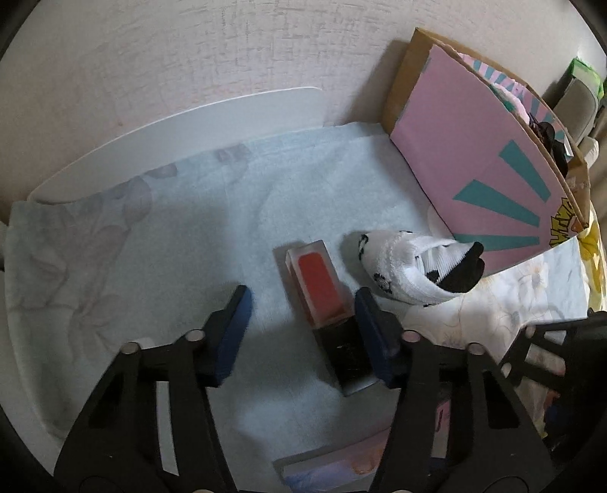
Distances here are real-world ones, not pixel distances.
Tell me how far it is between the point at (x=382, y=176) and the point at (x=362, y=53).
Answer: 10.6 cm
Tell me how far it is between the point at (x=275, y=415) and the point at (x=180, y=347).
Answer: 7.8 cm
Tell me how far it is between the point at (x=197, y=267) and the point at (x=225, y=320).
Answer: 6.1 cm
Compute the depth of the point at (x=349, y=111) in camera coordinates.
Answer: 19.1 cm
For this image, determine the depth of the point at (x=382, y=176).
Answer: 18.1 cm
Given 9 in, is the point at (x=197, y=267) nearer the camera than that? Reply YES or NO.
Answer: YES
